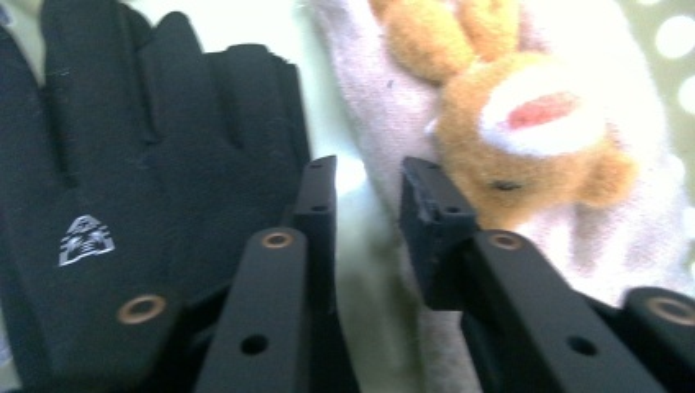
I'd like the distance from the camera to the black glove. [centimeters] Around 10.7 cm
